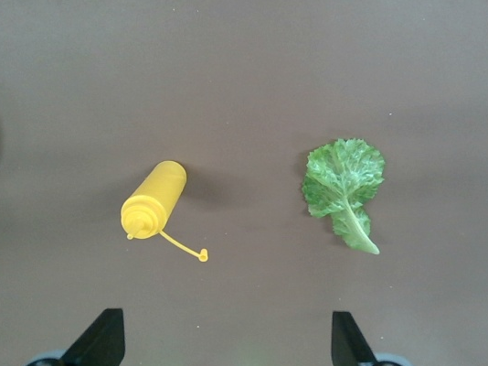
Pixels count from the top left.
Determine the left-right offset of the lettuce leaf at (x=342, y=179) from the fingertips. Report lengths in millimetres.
right 134 millimetres
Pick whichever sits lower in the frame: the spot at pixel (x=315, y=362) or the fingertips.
the spot at pixel (x=315, y=362)
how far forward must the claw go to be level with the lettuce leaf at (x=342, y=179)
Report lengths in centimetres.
32.5 centimetres
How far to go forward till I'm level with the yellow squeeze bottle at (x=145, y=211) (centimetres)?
19.5 centimetres
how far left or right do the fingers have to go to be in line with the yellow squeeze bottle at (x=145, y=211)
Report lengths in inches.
left 3.8 inches
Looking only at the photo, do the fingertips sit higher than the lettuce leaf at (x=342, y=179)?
no
